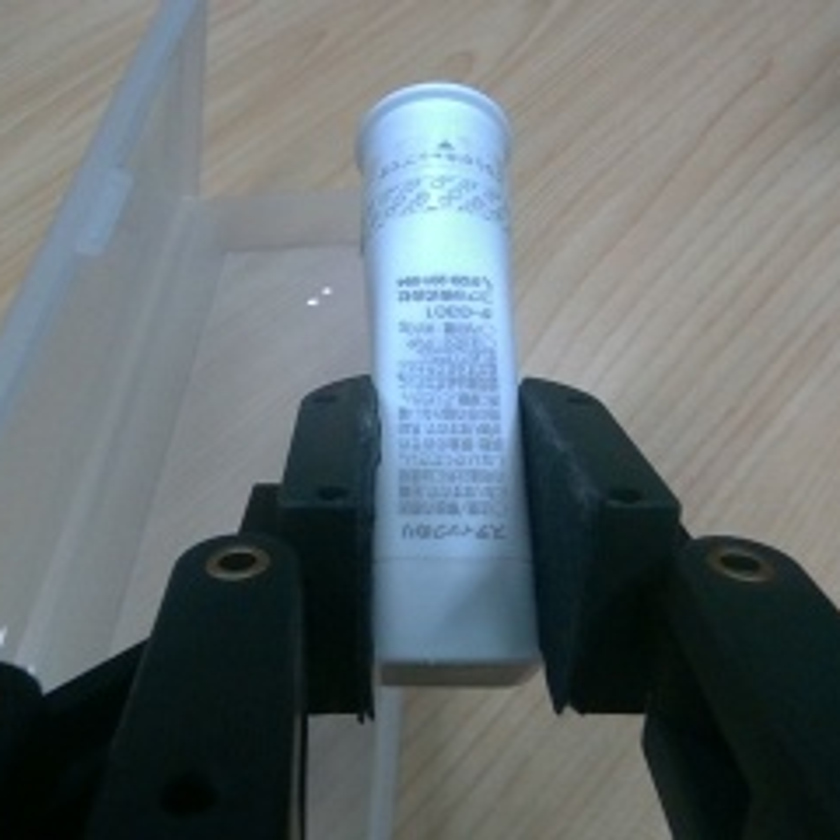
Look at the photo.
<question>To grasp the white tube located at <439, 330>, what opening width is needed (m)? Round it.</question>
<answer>Close to 0.02 m.</answer>
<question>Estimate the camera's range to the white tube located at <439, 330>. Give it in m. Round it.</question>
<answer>It's roughly 0.11 m from the lens.</answer>
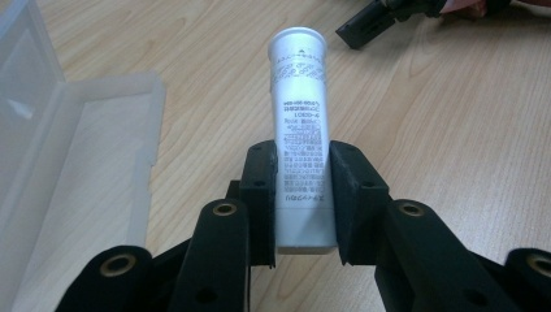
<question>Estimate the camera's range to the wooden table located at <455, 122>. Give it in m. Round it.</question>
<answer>It's roughly 0.19 m from the lens.</answer>
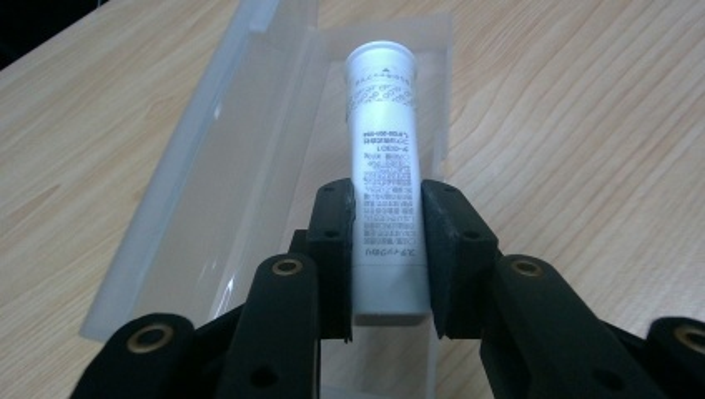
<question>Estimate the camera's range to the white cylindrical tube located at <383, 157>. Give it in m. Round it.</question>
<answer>It's roughly 0.10 m from the lens.</answer>
